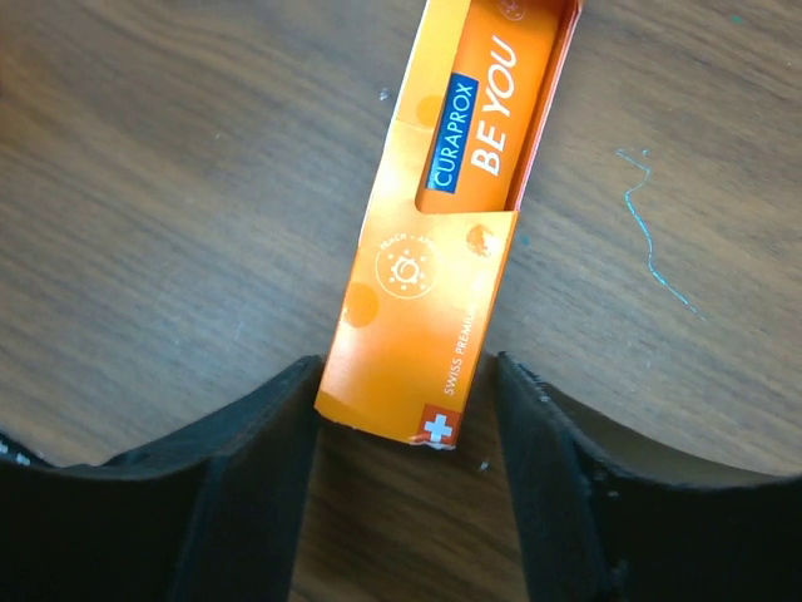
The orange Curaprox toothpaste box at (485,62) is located 9 cm from the end effector's fingertips.
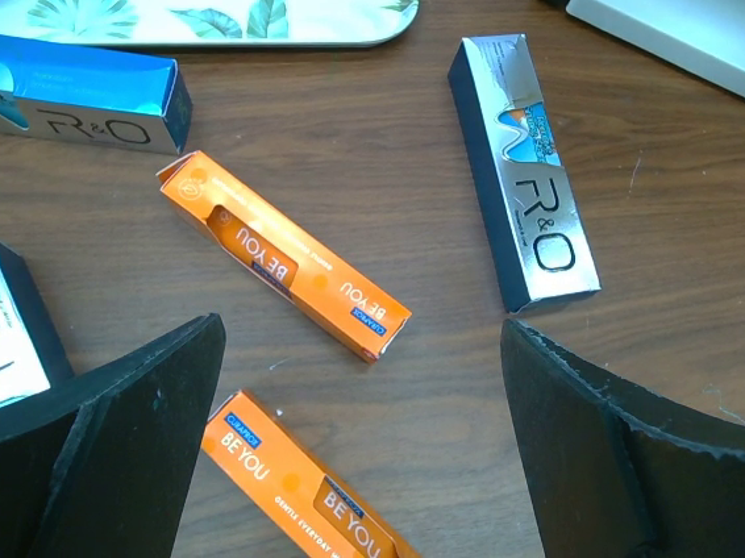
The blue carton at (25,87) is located 27 cm from the end effector's fingertips.
